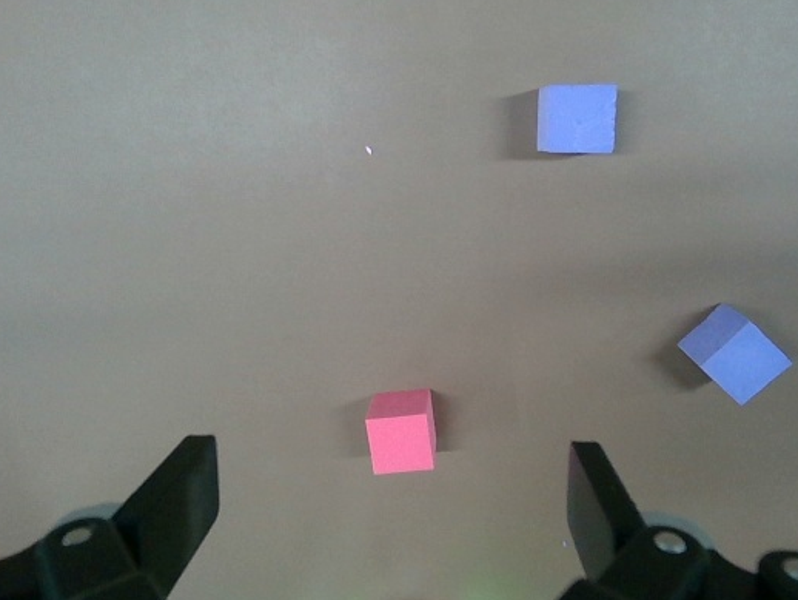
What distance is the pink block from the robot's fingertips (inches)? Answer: 16.7 in
